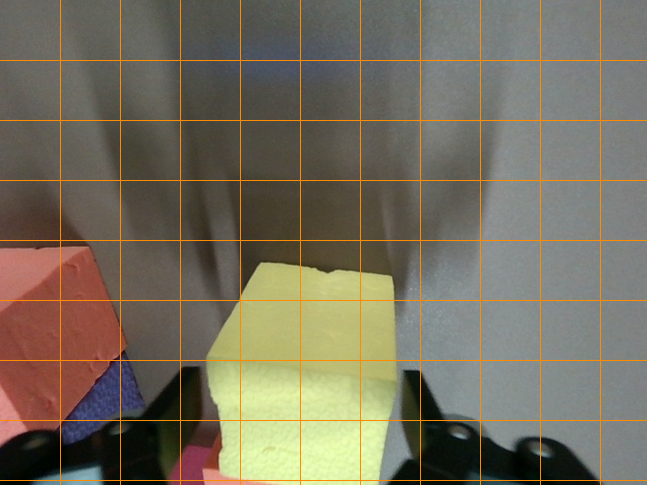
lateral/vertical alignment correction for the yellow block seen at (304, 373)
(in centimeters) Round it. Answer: Right 0 cm; up 3 cm.
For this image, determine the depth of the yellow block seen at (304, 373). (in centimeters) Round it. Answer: 12 cm.
